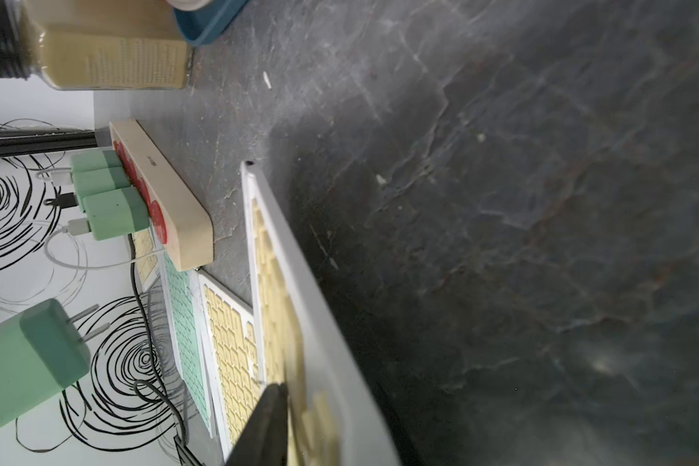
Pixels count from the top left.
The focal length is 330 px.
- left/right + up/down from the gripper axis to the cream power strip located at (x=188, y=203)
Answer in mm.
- The gripper should go 115 millimetres left and 30 millimetres down.
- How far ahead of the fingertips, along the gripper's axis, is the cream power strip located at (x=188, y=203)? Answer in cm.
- About 18.7 centimetres, forward only.
